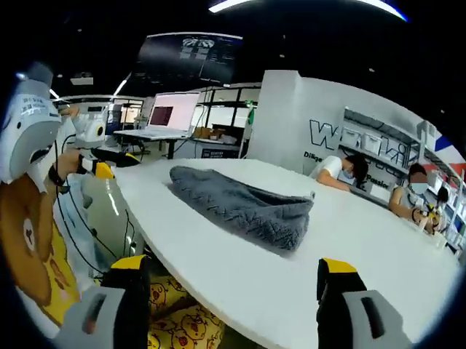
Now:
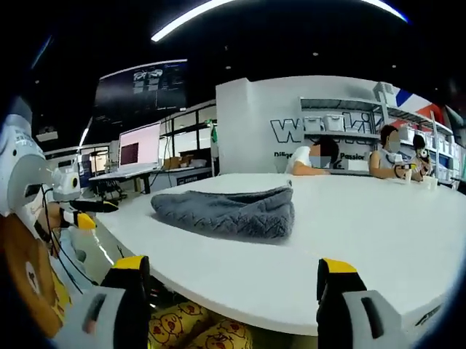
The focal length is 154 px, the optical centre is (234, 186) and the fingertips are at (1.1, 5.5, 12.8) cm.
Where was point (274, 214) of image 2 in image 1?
[288, 225]
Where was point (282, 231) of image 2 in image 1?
[291, 245]
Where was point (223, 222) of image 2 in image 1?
[237, 217]
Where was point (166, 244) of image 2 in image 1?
[173, 222]
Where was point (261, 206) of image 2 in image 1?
[278, 212]
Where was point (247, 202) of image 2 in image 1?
[266, 201]
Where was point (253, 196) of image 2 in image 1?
[273, 197]
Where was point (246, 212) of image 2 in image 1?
[262, 214]
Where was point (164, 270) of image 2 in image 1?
[165, 251]
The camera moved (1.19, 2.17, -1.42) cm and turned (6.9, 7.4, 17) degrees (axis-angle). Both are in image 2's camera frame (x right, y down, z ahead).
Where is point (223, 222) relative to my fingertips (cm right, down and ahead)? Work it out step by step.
Match in image 1: (237, 217)
Lens distortion: small
With the camera's turn undone = (237, 217) rotated by (-6.9, -7.4, -17) degrees = (229, 237)
Shift in y = 237 - 222 = 15 px
Pixels from centre = 237 - 186 = 51 px
Depth = (focal length * move down - pixels from centre * move ahead) / shift = (154 * 2.17 - 51 * (-1.42)) / 15 = (334.18 - (-72.42)) / 15 = 406.6 / 15 = 27.1 cm
Right of the camera = (x - centre x) * depth / focal length = (223 - 234) * 27.1 / 154 = -1.9 cm
Down from the camera = (y - centre y) * depth / focal length = (222 - 186) * 27.1 / 154 = 6.3 cm
From the fingertips = (right, down, depth) - fingertips = (-1.9, 6.3, 27.1) - (1.1, 5.5, 12.8) = (-3.0, 0.8, 14.3) cm
Between the fingers? no
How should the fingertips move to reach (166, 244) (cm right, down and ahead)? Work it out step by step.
Match in image 1: (173, 222)
Lens distortion: too large to triangulate
Depth ~ 24.9 cm
Right of the camera ~ -12.5 cm
Down from the camera ~ 10.7 cm
From the fingertips = (right, down, depth) - fingertips = (-12.5, 10.7, 24.9) - (1.1, 5.5, 12.8) = (-13.6, 5.2, 12.1) cm
Between the fingers? no
